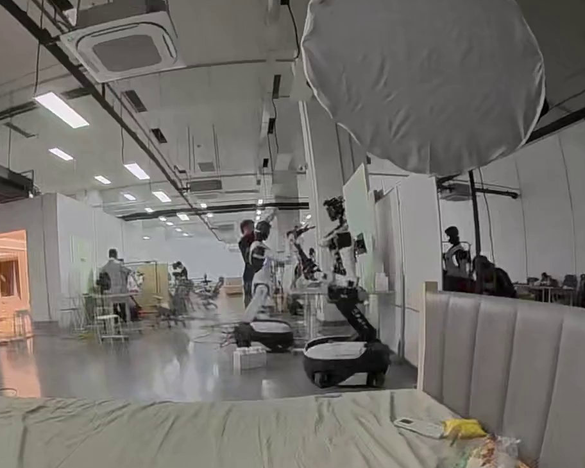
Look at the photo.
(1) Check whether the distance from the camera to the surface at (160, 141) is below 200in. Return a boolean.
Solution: false
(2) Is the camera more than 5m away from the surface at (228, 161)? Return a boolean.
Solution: true
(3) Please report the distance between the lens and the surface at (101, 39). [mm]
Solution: 2970mm
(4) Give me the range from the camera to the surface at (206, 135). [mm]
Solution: 8720mm
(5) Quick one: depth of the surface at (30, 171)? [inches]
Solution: 268in
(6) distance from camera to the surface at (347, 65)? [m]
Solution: 1.26m
